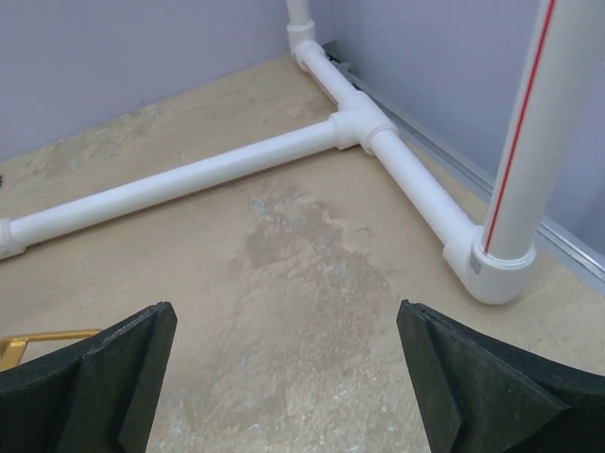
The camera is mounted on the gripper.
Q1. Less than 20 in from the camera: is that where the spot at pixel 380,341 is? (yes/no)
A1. Yes.

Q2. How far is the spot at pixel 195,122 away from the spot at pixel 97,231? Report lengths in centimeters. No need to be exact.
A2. 17 cm.

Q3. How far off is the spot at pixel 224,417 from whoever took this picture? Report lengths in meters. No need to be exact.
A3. 0.24 m.

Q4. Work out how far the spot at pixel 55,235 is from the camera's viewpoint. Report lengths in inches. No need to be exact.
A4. 14 in.

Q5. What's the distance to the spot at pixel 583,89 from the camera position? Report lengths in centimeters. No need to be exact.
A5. 15 cm.

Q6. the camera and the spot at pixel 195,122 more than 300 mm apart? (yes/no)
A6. Yes.

